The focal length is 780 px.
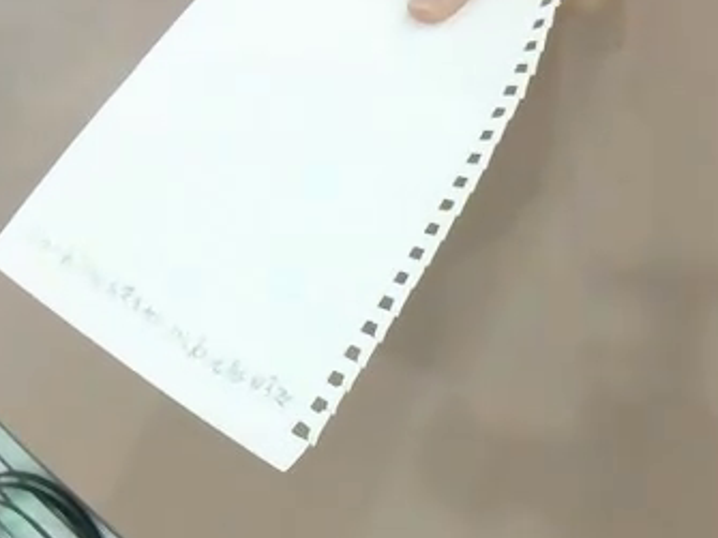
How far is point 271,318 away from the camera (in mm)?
221

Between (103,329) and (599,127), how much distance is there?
0.822 ft

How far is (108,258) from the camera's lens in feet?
0.786

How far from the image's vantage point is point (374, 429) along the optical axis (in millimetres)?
392

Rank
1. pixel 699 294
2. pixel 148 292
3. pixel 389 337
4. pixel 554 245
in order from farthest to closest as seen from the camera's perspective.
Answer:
pixel 389 337 > pixel 554 245 > pixel 699 294 > pixel 148 292

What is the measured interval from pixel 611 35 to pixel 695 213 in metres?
0.098

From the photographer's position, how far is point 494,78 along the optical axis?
0.241 meters

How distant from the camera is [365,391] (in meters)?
0.396

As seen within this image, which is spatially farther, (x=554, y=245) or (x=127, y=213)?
(x=554, y=245)

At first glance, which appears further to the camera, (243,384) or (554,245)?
(554,245)

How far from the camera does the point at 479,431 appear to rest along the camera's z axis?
371 millimetres

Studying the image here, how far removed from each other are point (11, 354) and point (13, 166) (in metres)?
0.132

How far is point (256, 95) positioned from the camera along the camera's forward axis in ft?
0.849

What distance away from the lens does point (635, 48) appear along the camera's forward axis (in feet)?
1.178

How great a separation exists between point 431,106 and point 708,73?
17.9 cm

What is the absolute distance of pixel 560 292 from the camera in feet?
1.191

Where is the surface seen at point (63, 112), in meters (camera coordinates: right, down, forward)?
(-0.199, -0.109, 0.496)

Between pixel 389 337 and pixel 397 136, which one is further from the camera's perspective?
pixel 389 337

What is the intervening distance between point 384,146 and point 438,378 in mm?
169

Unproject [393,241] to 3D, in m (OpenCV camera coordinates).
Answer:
(0.010, -0.008, 0.224)

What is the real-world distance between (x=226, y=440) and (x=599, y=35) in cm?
29.4

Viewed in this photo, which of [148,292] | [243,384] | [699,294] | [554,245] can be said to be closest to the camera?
[243,384]

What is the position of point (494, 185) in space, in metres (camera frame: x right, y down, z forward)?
(0.066, -0.042, 0.380)
